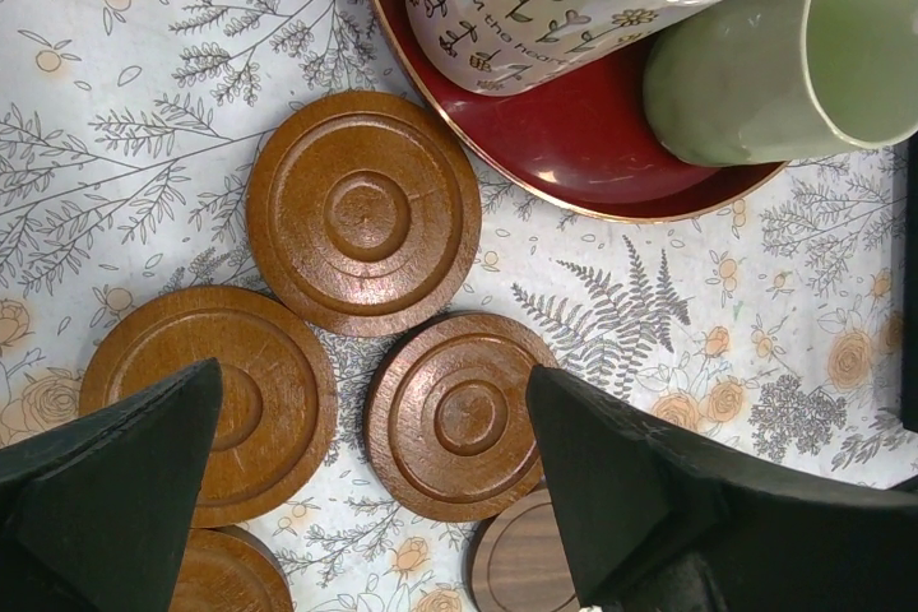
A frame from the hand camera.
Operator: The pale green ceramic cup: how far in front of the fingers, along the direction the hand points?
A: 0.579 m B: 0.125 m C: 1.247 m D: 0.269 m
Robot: B
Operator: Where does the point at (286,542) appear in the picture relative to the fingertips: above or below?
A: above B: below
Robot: B
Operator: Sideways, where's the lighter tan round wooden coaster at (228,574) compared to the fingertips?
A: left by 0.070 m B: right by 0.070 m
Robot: A
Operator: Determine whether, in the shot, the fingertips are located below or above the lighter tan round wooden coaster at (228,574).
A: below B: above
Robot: B
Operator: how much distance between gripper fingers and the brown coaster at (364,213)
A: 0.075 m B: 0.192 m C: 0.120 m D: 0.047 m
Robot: C
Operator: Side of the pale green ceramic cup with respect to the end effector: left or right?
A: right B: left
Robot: A
